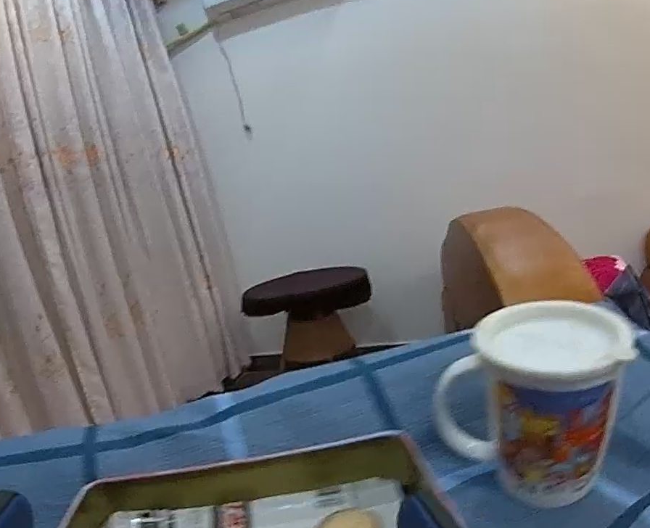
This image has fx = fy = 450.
Question: The spot at (34,479) is how far from the camera? Round it.
Answer: That's 23 cm.

Question: Range to the spot at (323,514)? Round it.
Answer: Approximately 24 cm.

Question: Is the spot at (323,257) set back farther from the camera than the spot at (546,277)? Return a boolean.
Answer: True

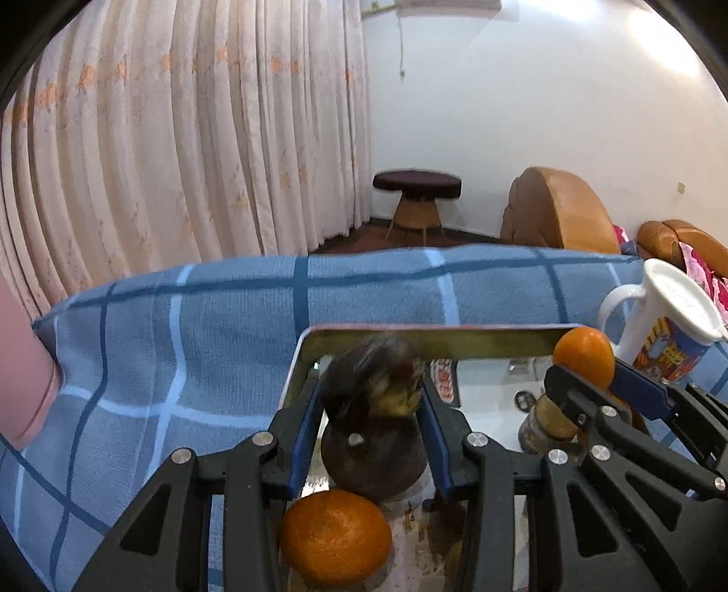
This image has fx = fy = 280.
Question: The spot at (563,230) is how far from the camera? Round it.
Answer: That's 79 cm.

Question: Range to the spot at (470,94)? Round it.
Answer: Approximately 155 cm.

Question: Is the spot at (265,219) set back farther from the camera than the spot at (444,78)? Return a boolean.
Answer: False

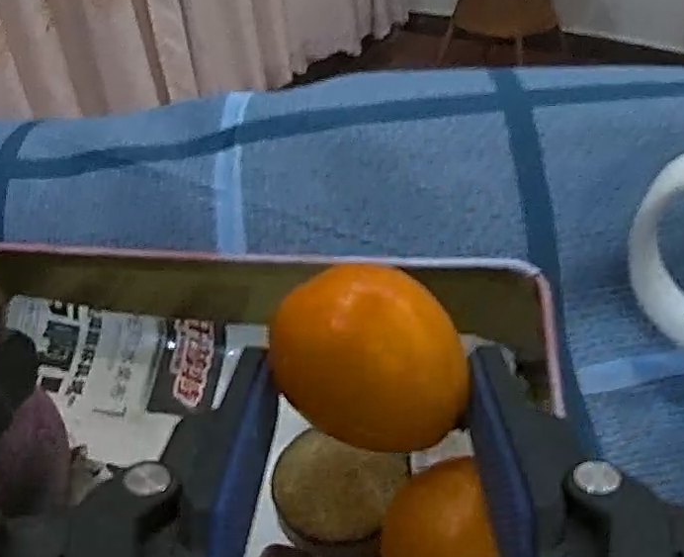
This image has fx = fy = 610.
Question: The spot at (69,264) is how far from the camera? Round it.
Answer: That's 19 cm.

Question: Range to the spot at (57,526)? Round it.
Answer: Approximately 7 cm.

Question: Is the spot at (493,382) set back farther from the camera than the spot at (277,477)? Return a boolean.
Answer: False

